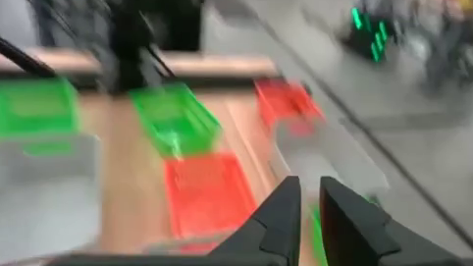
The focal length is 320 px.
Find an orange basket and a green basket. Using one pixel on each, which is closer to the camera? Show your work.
Orange basket: at (212, 204), depth ≈ 48.6 cm
Green basket: at (182, 126), depth ≈ 62.3 cm
Depths: 48.6 < 62.3
Closer: orange basket
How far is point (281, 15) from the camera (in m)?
3.55
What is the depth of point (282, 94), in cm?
72.8
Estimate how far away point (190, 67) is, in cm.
79.2
